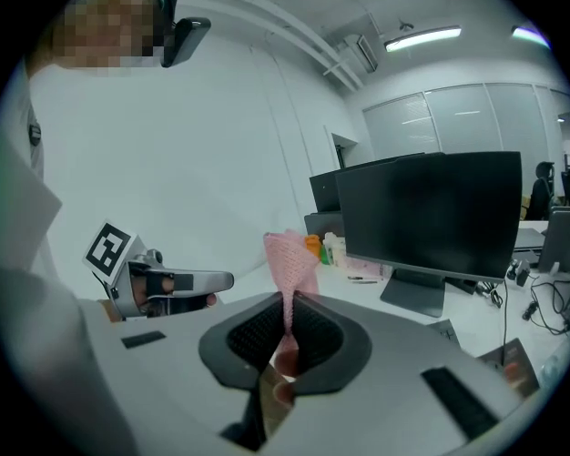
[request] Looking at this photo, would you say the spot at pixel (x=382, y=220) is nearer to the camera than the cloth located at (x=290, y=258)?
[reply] nope
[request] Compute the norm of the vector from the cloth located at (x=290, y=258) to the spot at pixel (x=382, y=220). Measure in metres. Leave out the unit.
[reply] 0.397
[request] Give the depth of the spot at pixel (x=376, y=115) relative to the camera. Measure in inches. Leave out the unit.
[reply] 71.9
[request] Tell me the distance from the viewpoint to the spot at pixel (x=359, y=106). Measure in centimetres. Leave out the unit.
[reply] 194.5
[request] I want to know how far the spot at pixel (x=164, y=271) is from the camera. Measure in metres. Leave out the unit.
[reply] 0.126
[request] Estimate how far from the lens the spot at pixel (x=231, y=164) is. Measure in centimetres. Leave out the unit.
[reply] 77.4
